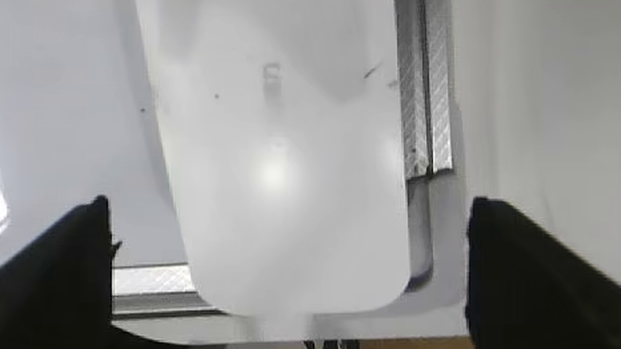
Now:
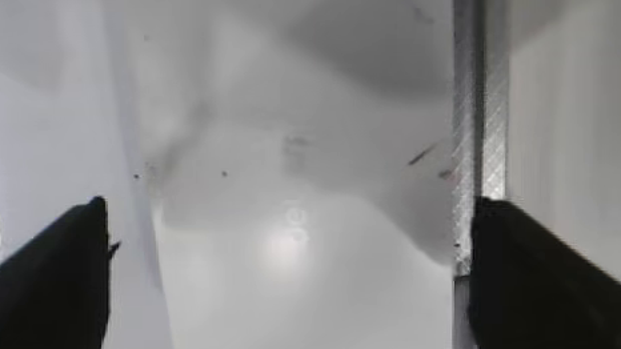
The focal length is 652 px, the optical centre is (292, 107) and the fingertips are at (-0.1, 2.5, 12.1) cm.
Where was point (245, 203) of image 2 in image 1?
[236, 126]
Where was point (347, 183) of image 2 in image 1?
[316, 100]
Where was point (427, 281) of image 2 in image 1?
[385, 181]
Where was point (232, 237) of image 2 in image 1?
[229, 156]
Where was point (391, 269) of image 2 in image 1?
[356, 170]
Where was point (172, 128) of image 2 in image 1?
[171, 67]
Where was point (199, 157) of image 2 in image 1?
[195, 89]
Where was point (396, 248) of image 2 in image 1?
[359, 151]
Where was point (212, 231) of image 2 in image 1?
[211, 151]
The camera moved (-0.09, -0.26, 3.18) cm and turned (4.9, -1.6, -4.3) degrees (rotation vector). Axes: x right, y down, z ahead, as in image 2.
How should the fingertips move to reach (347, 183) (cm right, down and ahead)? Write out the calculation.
In image 1: (316, 100)
Lens distortion: small
Corrected for the turn = (316, 100) rotated by (-4.9, 1.6, 4.3) degrees = (333, 158)
Shift in y = 158 − 183 = -25 px
Pixels from centre = 158 − 107 = 51 px
Depth = (focal length × move down − pixels from centre × move ahead) ÷ shift = (652 × (-0.26) − 51 × 3.18) ÷ (-25) = (-169.52 − 162.18) ÷ (-25) = -331.7 ÷ (-25) = 13.3 cm
Right of the camera = (x − centre x) × depth ÷ focal length = (347 − 292) × 13.3 ÷ 652 = 1.1 cm
Down from the camera = (y − centre y) × depth ÷ focal length = (183 − 107) × 13.3 ÷ 652 = 1.6 cm
Offset = (right, down, depth) − fingertips = (1.1, 1.6, 13.3) − (-0.1, 2.5, 12.1) = (1.2, -0.9, 1.2) cm
Between the fingers? maybe
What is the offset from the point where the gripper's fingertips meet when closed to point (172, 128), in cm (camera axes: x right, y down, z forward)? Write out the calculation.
In image 1: (171, 67)
Lens distortion: small
Corrected for the turn = (171, 67) rotated by (-4.9, 1.6, 4.3) degrees = (191, 115)
Shift in x = 191 − 172 = 19 px
Pixels from centre = 191 − 292 = -101 px
Depth = (focal length × move right − pixels from centre × move ahead) ÷ shift = (652 × (-0.09) − (-101) × 3.18) ÷ 19 = (-58.68 − (-321.18)) ÷ 19 = 262.5 ÷ 19 = 13.8 cm
Right of the camera = (x − centre x) × depth ÷ focal length = (172 − 292) × 13.8 ÷ 652 = -2.5 cm
Down from the camera = (y − centre y) × depth ÷ focal length = (128 − 107) × 13.8 ÷ 652 = 0.4 cm
Offset = (right, down, depth) − fingertips = (-2.5, 0.4, 13.8) − (-0.1, 2.5, 12.1) = (-2.4, -2.1, 1.7) cm
Between the fingers? no
